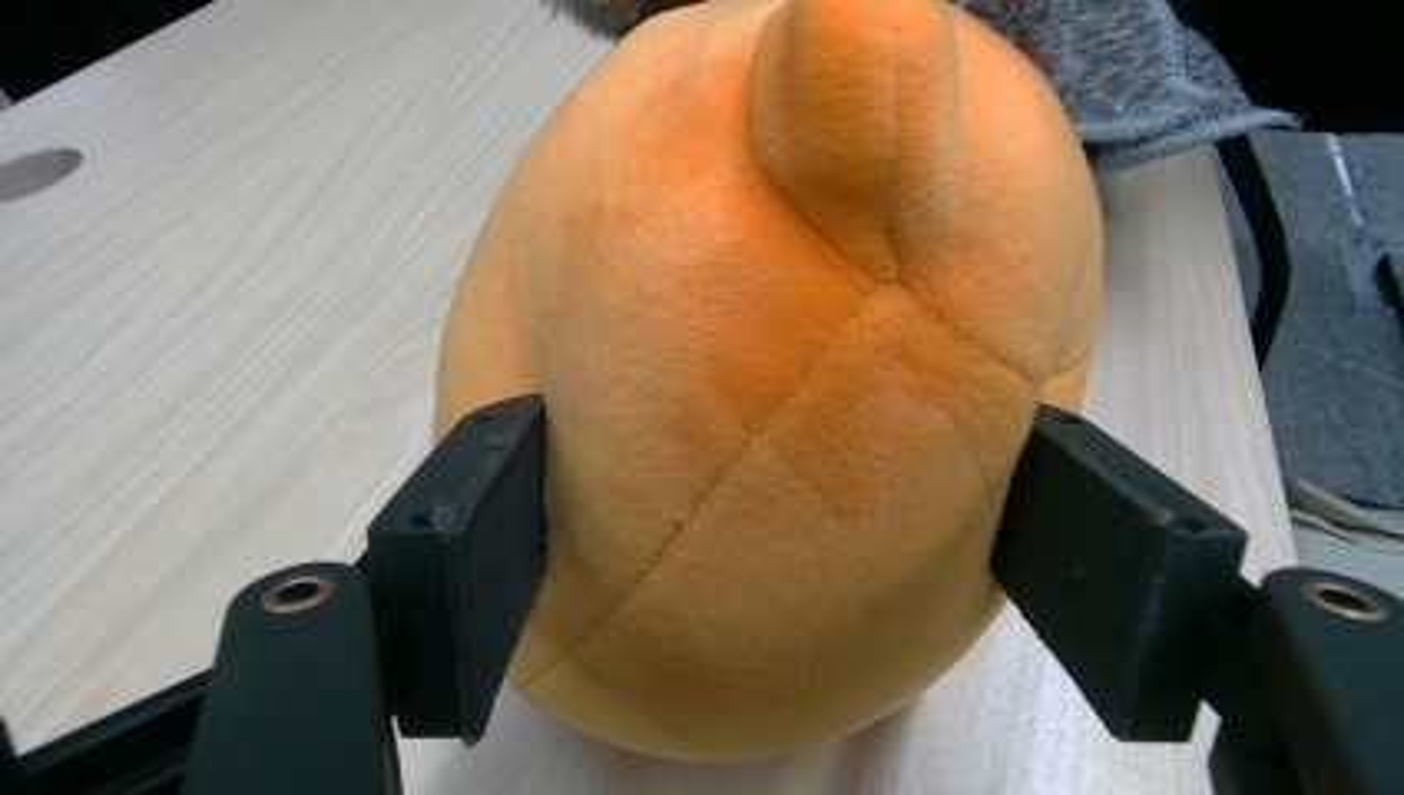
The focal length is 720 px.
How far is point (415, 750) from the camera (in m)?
0.15
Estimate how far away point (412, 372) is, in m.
0.23
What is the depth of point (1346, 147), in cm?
137.5
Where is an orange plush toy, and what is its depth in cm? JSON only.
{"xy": [779, 382], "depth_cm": 7.7}
